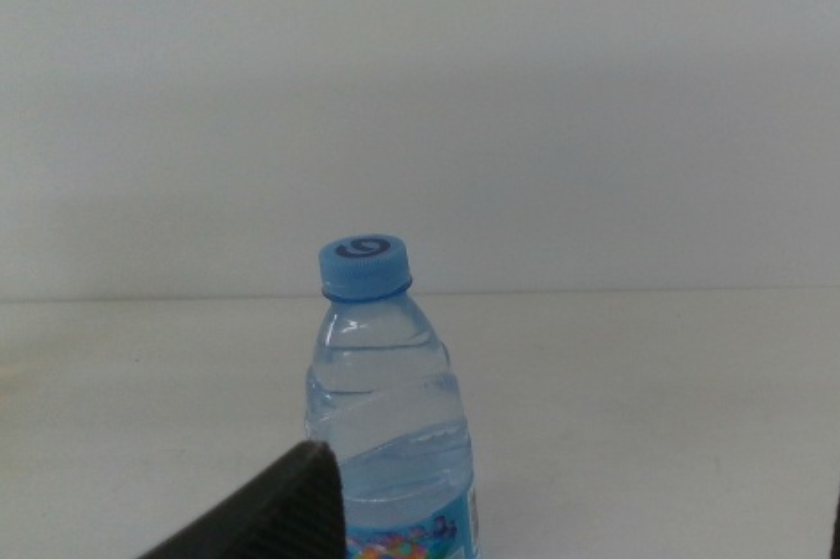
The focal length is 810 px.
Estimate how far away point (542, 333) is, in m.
0.592
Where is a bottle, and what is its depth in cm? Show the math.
Pixel: (385, 405)
Edges: (319, 439), (462, 411)
Span in pixels = √((462 − 319)² + (439 − 411)²) = 146 px
Real span ≈ 5.7 cm
Depth = focal length × real span / span in pixels = 810 × 5.7 / 146 = 31.6 cm
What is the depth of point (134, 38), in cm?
59.5
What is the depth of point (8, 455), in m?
0.472
